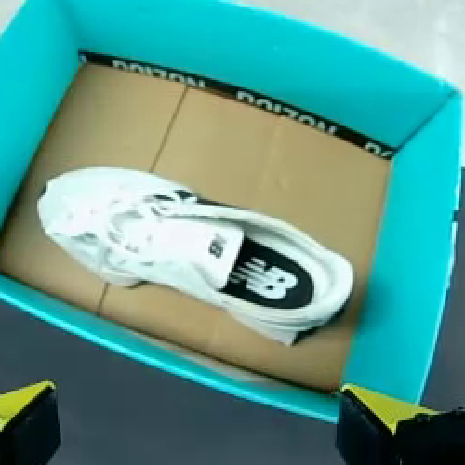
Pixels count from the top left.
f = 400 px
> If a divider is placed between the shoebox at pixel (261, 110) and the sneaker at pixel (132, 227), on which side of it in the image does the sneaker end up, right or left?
left
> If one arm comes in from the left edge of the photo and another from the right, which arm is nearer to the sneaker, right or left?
left
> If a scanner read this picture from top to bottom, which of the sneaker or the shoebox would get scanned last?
the sneaker
